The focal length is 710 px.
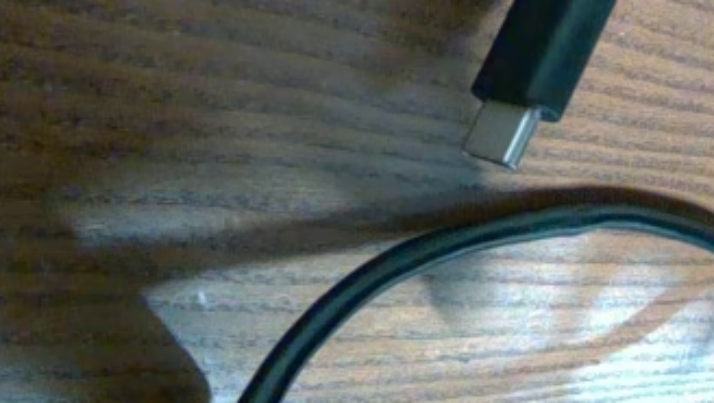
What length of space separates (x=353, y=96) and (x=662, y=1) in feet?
0.177

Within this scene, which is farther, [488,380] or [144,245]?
[488,380]

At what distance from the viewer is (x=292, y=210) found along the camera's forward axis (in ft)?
0.298

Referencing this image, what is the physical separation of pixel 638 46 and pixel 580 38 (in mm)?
32

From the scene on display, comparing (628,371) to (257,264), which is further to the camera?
(628,371)

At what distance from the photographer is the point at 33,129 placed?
2.81 inches

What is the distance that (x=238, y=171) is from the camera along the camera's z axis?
3.33 inches

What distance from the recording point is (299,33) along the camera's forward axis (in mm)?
81

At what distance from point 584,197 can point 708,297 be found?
55 mm

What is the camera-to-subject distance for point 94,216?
7.8cm

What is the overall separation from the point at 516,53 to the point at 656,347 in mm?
93

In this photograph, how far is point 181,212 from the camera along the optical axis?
0.273 feet

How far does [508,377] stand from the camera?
0.128 metres

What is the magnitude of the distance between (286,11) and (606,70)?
0.054m

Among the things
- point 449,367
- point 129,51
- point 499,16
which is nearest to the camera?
point 129,51

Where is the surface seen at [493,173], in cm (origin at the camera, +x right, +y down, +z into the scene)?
(2.0, -0.4, 10.5)

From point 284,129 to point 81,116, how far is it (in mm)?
23

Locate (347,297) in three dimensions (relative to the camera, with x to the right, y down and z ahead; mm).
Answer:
(-1, 13, 96)

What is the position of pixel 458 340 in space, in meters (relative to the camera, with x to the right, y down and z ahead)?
(0.017, 0.023, 0.117)

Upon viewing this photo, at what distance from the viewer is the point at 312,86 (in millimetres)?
85

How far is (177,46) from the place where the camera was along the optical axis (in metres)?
0.075

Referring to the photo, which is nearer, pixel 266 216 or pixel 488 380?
pixel 266 216

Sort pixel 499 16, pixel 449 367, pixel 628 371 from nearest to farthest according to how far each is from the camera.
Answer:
1. pixel 499 16
2. pixel 449 367
3. pixel 628 371
